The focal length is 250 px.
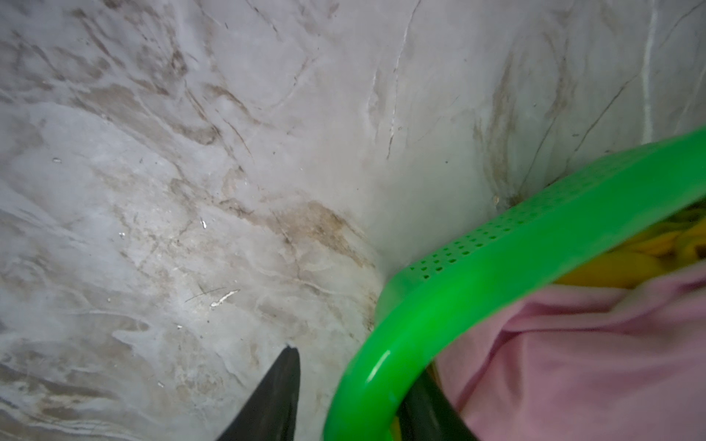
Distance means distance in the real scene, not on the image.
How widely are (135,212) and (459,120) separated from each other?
19.7cm

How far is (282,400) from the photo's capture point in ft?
0.240

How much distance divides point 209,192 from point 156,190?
0.029 m

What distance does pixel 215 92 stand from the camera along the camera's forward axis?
0.444 ft

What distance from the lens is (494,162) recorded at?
159 mm

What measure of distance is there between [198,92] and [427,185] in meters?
0.140

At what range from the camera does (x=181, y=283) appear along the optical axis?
14.9 cm

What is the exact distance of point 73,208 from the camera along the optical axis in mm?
137

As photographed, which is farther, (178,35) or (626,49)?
(626,49)

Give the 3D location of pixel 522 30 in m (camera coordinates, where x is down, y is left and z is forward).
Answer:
(-0.106, -0.105, 0.149)

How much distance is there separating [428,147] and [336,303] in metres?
0.109

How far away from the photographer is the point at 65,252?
0.140 meters

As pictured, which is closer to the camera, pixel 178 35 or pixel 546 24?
pixel 178 35

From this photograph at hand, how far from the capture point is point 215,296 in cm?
15.2

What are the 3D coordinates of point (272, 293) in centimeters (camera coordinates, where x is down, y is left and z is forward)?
(4.3, 4.8, 15.6)

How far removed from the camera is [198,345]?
156mm

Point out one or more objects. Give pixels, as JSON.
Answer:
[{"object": "yellow shirt", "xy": [626, 263]}]
